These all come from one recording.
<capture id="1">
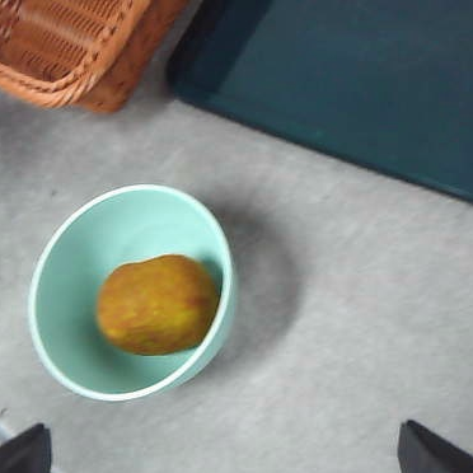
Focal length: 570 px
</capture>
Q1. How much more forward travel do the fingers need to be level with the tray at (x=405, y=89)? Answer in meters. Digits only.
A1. 0.256

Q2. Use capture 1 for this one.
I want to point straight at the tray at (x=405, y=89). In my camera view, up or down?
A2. up

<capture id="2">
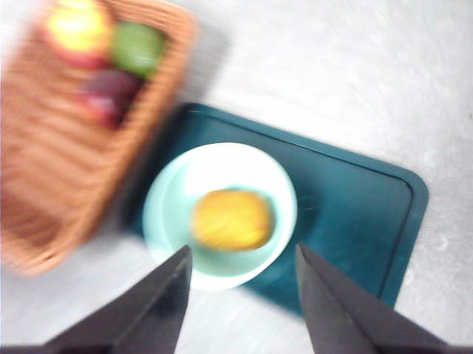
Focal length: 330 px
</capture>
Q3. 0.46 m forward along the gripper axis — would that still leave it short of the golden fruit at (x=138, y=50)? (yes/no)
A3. No.

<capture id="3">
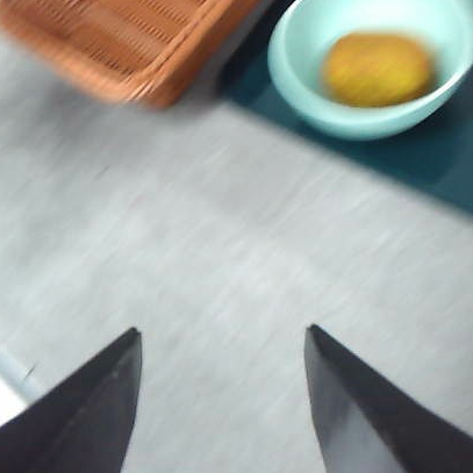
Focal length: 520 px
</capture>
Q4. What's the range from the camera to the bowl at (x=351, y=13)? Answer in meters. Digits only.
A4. 0.366

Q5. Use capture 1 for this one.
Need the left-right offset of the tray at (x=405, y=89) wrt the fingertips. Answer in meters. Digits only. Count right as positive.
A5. 0.106

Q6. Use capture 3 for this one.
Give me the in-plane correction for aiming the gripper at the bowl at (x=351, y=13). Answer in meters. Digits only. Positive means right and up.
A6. (0.091, 0.073)

